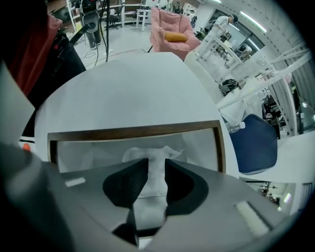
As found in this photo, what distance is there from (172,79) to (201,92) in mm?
100

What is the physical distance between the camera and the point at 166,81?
18.9cm

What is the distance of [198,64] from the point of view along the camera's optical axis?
141.5 centimetres

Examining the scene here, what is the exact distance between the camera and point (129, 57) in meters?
0.19

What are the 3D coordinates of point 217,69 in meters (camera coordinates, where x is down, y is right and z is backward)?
(-1.577, 1.757, -1.566)

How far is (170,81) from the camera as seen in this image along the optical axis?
0.19 m

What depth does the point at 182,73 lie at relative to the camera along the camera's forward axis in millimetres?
210

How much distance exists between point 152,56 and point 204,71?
1.88 metres

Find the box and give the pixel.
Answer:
(132, 131)

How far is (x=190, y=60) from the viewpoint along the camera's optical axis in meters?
1.38

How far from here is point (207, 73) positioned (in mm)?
1376

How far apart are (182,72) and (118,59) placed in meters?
0.21

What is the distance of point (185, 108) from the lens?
0.18 m

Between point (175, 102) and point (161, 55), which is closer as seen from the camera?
point (175, 102)

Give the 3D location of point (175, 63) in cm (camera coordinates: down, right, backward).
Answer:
(-21.0, 6.2, -21.8)
